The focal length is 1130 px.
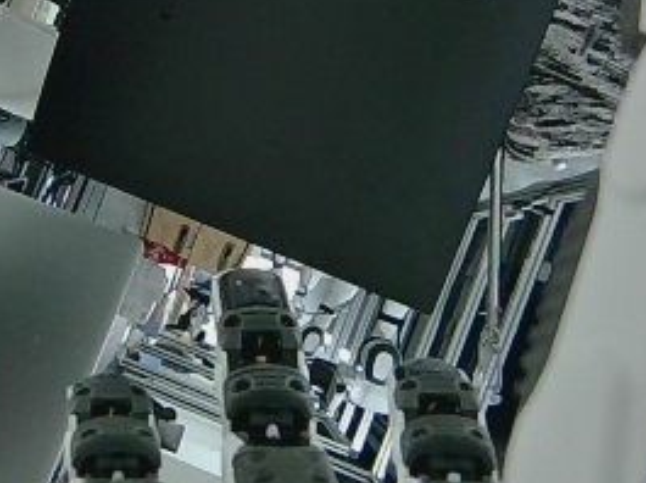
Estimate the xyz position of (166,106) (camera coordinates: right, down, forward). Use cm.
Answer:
(-10.9, -9.5, 78.9)

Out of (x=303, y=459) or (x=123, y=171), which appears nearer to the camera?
(x=303, y=459)

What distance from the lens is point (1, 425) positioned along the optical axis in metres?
0.867

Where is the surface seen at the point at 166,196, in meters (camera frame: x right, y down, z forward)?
(-0.110, -0.032, 0.797)

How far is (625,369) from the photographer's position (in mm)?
92

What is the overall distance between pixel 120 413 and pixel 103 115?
0.605m

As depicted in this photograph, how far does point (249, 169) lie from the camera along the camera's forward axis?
2.581 feet

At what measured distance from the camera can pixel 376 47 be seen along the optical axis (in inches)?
30.13

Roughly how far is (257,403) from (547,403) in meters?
0.128

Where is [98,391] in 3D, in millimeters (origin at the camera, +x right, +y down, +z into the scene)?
(-44, 30, 221)

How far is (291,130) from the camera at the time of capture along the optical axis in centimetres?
77.9

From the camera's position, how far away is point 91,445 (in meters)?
0.212

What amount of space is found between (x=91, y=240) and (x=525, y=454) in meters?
0.792

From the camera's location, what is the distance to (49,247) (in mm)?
871

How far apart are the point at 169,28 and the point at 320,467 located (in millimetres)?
613

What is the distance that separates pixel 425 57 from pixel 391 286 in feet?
0.515

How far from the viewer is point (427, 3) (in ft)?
2.490

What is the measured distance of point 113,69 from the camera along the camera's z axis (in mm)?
792

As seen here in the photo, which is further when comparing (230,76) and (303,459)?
(230,76)

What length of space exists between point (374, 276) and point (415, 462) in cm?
56.5
